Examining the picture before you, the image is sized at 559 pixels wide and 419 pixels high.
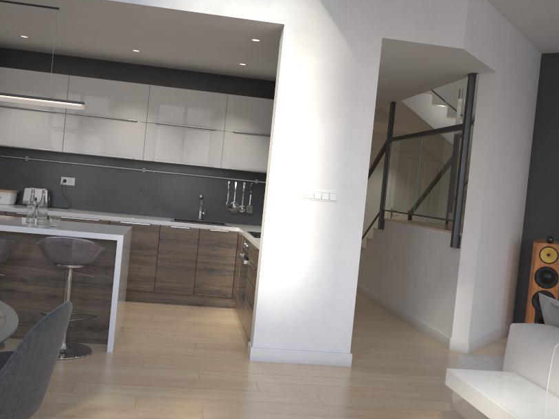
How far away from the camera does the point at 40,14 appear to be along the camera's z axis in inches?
190

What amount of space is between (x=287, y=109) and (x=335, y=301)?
1.49m

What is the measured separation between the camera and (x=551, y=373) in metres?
2.79

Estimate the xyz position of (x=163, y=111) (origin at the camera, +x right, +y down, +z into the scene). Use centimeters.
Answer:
(-123, -104, 637)

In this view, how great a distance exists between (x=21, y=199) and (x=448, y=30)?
4.63 metres

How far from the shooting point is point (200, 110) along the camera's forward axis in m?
6.44

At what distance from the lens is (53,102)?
15.1ft

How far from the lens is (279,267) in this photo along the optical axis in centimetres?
454

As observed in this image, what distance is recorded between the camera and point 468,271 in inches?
216

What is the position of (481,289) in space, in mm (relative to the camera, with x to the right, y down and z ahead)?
(1852, 736, 5642)

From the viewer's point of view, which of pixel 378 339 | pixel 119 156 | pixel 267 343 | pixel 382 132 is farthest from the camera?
pixel 382 132

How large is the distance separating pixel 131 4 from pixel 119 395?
266 cm

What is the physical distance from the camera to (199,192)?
680 centimetres

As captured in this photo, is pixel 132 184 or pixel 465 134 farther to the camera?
pixel 132 184

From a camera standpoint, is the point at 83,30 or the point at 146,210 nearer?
the point at 83,30

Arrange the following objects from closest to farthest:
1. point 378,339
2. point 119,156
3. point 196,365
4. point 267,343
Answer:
point 196,365
point 267,343
point 378,339
point 119,156

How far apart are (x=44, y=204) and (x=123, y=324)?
129 cm

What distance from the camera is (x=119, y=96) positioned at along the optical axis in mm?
6296

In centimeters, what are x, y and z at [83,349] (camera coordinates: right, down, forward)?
(-140, 100, 432)

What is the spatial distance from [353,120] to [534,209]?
2986 millimetres

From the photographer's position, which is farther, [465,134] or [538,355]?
[465,134]

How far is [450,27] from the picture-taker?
15.3ft

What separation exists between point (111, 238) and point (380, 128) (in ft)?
23.2
